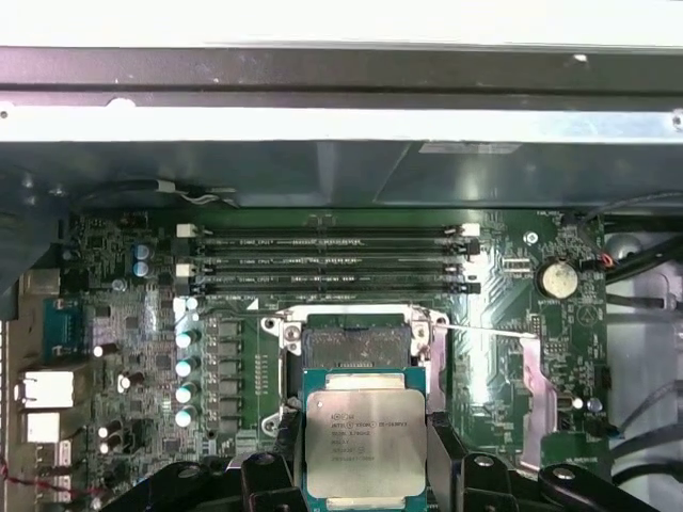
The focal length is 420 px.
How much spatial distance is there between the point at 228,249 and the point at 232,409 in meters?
0.09

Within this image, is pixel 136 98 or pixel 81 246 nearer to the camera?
pixel 136 98

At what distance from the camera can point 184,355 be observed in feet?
0.75

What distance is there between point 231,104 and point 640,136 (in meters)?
0.09

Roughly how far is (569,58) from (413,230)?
15.0 centimetres

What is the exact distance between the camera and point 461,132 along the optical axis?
86 millimetres

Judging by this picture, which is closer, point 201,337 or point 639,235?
point 201,337

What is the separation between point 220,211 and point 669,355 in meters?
0.28

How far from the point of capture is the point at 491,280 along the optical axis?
238 mm

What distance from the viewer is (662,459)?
0.819 feet

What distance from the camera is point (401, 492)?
15.0 cm

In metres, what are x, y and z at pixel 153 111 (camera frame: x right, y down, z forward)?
(-0.037, -0.030, 0.084)

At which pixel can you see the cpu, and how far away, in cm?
(365,426), 15.0 cm

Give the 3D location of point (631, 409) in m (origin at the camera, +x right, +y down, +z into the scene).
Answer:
(0.176, 0.089, 0.253)

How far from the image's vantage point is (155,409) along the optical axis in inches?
9.01

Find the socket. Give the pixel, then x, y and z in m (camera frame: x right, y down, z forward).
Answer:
(354, 339), at (0.008, 0.042, 0.230)

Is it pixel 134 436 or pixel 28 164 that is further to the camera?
pixel 134 436

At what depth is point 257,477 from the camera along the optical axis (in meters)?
0.10

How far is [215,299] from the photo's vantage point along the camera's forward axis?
231 millimetres
